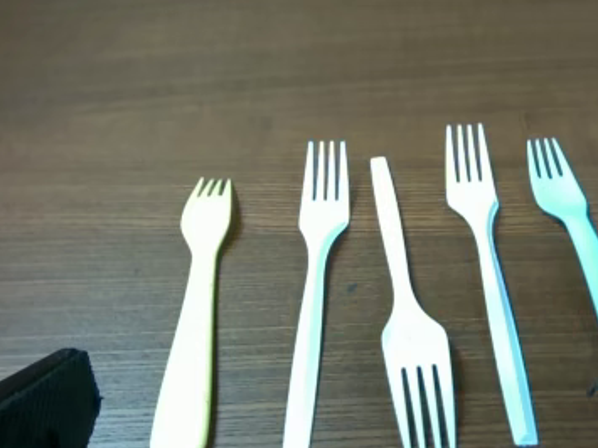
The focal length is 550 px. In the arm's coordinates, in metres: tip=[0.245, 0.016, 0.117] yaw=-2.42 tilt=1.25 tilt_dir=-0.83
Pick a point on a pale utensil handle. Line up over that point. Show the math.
Pale utensil handle: pixel (497, 302)
Where the gripper would land: below the picture
Offset right in the picture: about 0.058 m
Offset up in the picture: about 0.097 m
Picture right, in the arm's axes = (cos(yaw), sin(yaw)) = (cos(-2.42), sin(-2.42)) = (-0.751, -0.661)
Picture up, in the arm's axes = (-sin(yaw), cos(yaw)) = (0.661, -0.751)
Move = offset right * picture right + offset up * picture up = 0.058 * (-0.751, -0.661) + 0.097 * (0.661, -0.751) = (0.021, -0.111) m
Goal = tip + move = (0.245, 0.016) + (0.021, -0.111) = (0.266, -0.095) m
Length of the move = sqrt(0.021^2 + (-0.111)^2) = 0.113 m
Lined up before moving (within 0.02 m)? 0.113 >= 0.02, so no
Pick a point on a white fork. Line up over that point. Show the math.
White fork: pixel (467, 162)
Where the gripper would land: below the picture
Offset right in the picture: about 0.057 m
Offset up in the picture: about 0.192 m
Picture right, in the arm's axes = (cos(yaw), sin(yaw)) = (cos(-2.42), sin(-2.42)) = (-0.751, -0.661)
Picture up, in the arm's axes = (-sin(yaw), cos(yaw)) = (0.661, -0.751)
Move = offset right * picture right + offset up * picture up = 0.057 * (-0.751, -0.661) + 0.192 * (0.661, -0.751) = (0.084, -0.182) m
Goal = tip + move = (0.245, 0.016) + (0.084, -0.182) = (0.329, -0.166) m
Length of the move = sqrt(0.084^2 + (-0.182)^2) = 0.200 m
Lined up before moving (within 0.02 m)? 0.200 >= 0.02, so no
